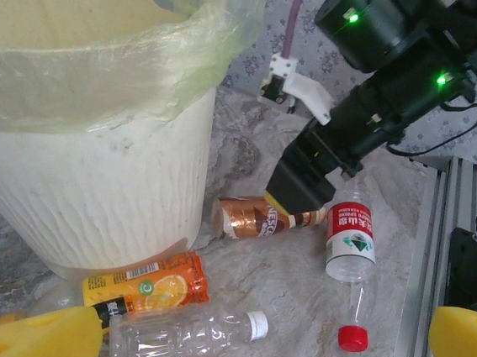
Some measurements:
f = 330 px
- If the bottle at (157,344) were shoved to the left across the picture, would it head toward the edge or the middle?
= the edge
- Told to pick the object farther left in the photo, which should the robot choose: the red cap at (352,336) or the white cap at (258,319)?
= the white cap
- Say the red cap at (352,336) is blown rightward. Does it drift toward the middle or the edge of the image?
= the edge
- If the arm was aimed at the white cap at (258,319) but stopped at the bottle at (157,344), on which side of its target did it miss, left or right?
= left
